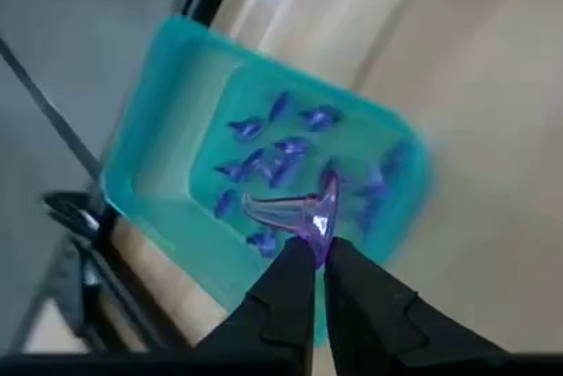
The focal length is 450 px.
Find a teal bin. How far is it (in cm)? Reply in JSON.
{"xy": [211, 85], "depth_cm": 33.8}
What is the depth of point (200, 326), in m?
0.33
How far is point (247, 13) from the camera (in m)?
0.33
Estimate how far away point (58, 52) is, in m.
2.12
